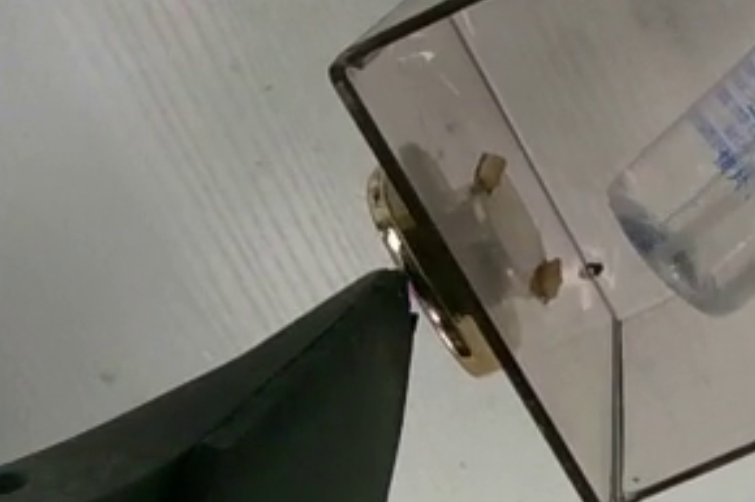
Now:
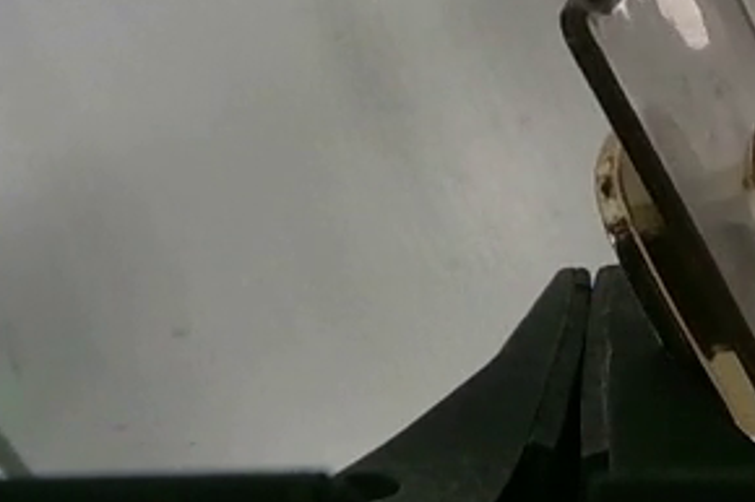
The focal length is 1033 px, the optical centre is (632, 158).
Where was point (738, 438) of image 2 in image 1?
on the gripper
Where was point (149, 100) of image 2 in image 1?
[86, 154]
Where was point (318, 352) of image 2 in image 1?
hidden
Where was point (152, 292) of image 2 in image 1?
[80, 339]
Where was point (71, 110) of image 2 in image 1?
[7, 168]
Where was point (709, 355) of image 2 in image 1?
moved
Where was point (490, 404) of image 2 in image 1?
on the gripper
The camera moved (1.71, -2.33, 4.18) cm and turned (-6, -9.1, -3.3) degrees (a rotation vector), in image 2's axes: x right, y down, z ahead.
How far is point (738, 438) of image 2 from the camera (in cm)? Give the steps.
In image 1: it moves with the camera, so can't triangulate
Depth ≈ 8.5 cm
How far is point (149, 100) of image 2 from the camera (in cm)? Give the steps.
In image 1: (86, 154)
Lens distortion: small
Without the rotation = (86, 154) rotated by (6, 9.1, 3.3) degrees = (282, 24)
Disparity in x = 282 − 149 = 133 px
Pixels from centre = 282 − 632 = -350 px
Depth = (focal length × move right − pixels from centre × move ahead) / disparity = (1033 × 1.71 − (-350) × 4.18) / 133 = (1766.43 − (-1463)) / 133 = 3229.43 / 133 = 24.3 cm
